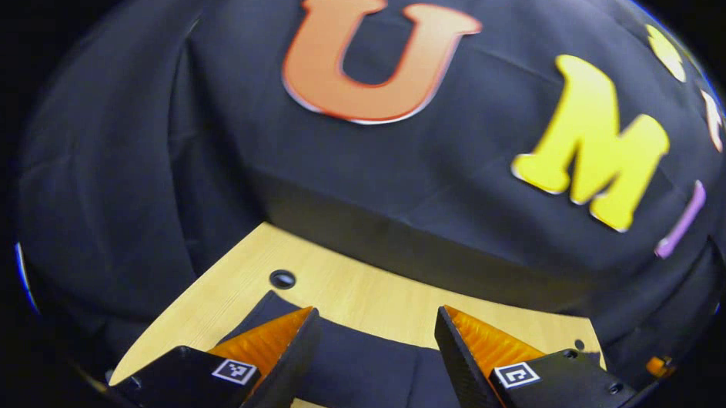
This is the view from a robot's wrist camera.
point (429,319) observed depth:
18 in
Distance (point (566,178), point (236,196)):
28 in
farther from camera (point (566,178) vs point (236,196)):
point (236,196)
